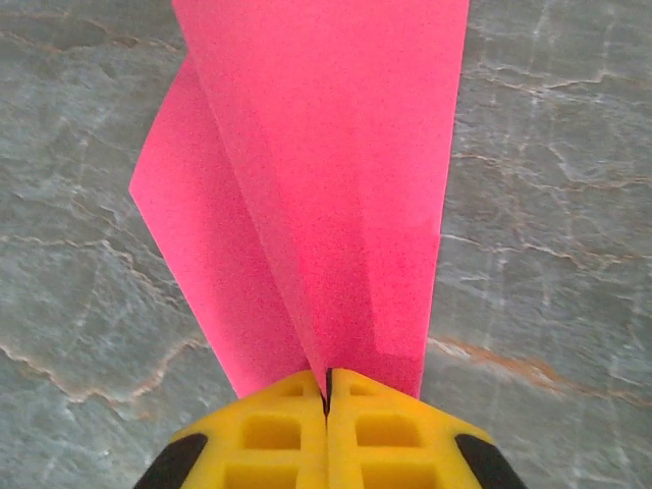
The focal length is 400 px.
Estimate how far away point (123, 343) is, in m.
0.11
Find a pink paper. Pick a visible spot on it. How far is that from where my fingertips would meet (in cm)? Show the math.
Where the fingertips would meet: at (331, 390), depth ≈ 9.3 cm
Pink paper: at (186, 194), depth ≈ 11.9 cm
Ahead = object depth − fingertip depth = 11.9 − 9.3 = 2.6 cm
Right of the fingertips ≈ -4.3 cm
Down from the fingertips ≈ -4.9 cm
Distance = √(ahead² + right² + down²) = √(2.6² + (-4.3)² + (-4.9)²) = 7.0 cm
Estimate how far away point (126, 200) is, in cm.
12.2
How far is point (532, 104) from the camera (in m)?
0.12
